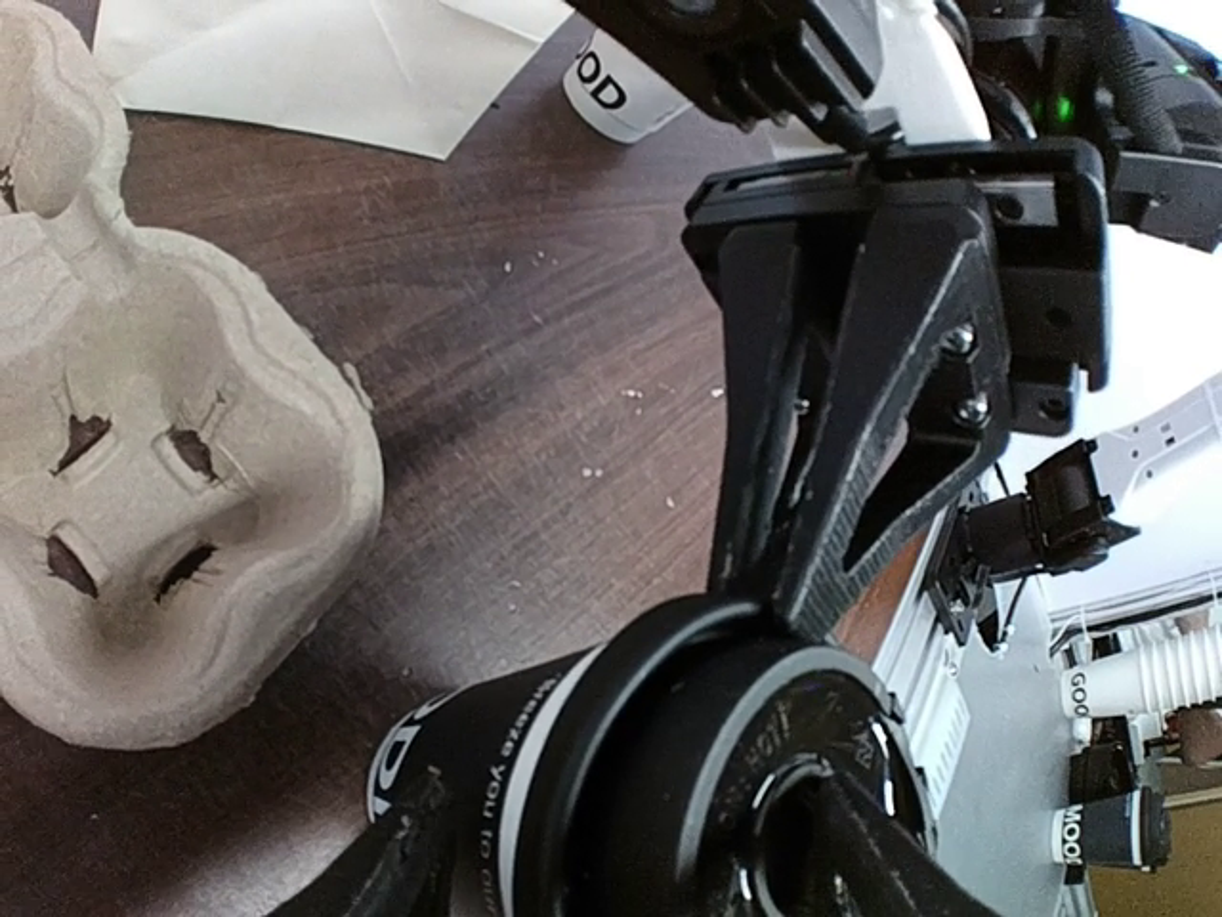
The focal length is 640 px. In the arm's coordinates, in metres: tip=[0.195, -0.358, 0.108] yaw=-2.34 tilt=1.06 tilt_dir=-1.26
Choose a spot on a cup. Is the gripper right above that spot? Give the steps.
Cup: pixel (613, 90)
Going straight down, the gripper lands at: (635, 811)
Error right in the picture ≈ 0.038 m (measured parallel to the ground, though from here the point appears left of the landing spot)
Error up in the picture ≈ 0.326 m
Picture right, in the arm's axes = (cos(yaw), sin(yaw)) = (cos(-2.34), sin(-2.34)) = (-0.696, -0.718)
Picture up, in the arm's axes = (-sin(yaw), cos(yaw)) = (0.718, -0.696)
Move = error right × picture right + error up × picture up = 0.038 × (-0.696, -0.718) + 0.326 × (0.718, -0.696) = (0.208, -0.254) m
New position = tip + move = (0.195, -0.358) + (0.208, -0.254) = (0.403, -0.612) m
Length of the move = √(0.208² + (-0.254)²) = 0.328 m
Lined up (within 0.02 m)? 0.328 ≥ 0.02, so no
